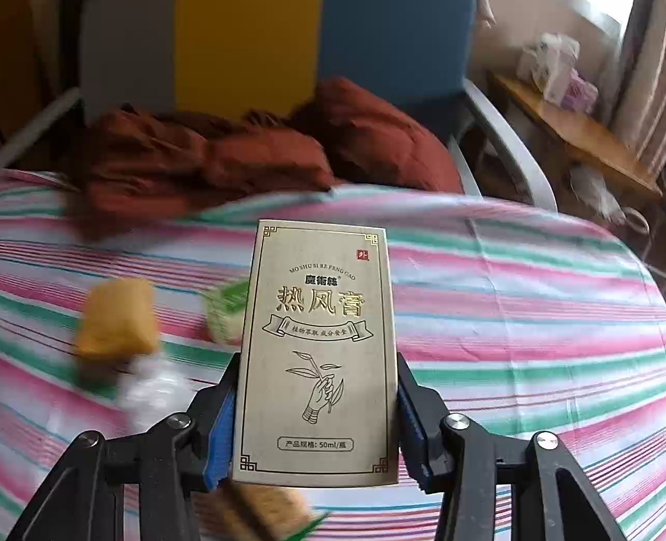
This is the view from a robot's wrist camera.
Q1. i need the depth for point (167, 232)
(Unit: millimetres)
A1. roughly 278 mm

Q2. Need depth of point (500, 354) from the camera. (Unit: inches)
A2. roughly 9.4 in

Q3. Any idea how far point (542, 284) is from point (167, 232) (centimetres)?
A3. roughly 39.1 cm

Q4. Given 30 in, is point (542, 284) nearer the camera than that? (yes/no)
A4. yes

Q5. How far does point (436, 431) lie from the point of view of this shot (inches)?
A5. roughly 2.9 in

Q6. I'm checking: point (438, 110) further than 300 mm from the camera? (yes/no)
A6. yes

